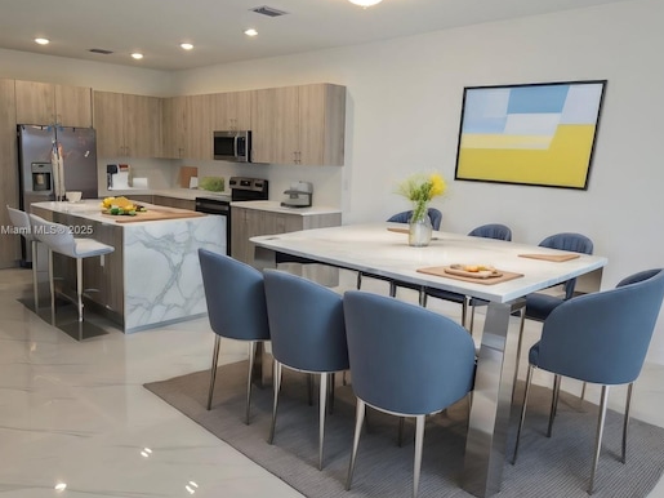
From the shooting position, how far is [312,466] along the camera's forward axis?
8.30 feet

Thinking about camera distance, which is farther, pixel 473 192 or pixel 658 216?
pixel 473 192

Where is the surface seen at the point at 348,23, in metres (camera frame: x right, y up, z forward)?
(0.15, 1.96, 4.64)

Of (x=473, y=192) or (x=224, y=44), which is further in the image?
(x=224, y=44)

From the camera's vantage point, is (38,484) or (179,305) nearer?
(38,484)

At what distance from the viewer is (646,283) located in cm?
225

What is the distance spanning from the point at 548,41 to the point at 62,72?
582cm

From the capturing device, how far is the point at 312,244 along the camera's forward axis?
3.06 meters

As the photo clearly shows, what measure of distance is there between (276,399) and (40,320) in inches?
109

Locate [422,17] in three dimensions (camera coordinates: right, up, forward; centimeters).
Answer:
(74, 190, 436)

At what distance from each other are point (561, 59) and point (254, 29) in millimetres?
2675

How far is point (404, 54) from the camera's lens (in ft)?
16.8

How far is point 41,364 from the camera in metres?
3.63

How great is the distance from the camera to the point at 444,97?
16.0 feet

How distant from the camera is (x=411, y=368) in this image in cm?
210

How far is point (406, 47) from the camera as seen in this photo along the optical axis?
5.09 metres

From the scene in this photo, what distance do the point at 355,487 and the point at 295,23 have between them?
380cm

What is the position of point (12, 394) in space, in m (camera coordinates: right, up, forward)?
(-1.85, -0.84, 3.20)

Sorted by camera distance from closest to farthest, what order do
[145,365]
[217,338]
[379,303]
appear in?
[379,303] → [217,338] → [145,365]

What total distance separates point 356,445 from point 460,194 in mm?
3045

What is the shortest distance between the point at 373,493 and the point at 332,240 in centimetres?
142

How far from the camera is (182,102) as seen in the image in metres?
7.29

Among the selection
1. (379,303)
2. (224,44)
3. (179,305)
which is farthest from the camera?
(224,44)
